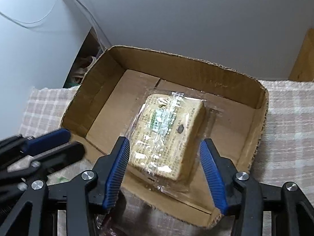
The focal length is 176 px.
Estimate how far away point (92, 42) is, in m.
0.807
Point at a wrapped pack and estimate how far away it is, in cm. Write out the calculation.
Location: (166, 136)
Edge pixels: (152, 178), (178, 92)
Span in pixels = √((178 − 152)² + (178 − 92)²) = 90 px
Actual span ≈ 11.4 cm
Depth = focal length × actual span / span in pixels = 176 × 11.4 / 90 = 22.3 cm
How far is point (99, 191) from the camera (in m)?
0.070
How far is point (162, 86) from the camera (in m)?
0.287
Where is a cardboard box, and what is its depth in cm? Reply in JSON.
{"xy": [105, 65], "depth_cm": 29.4}
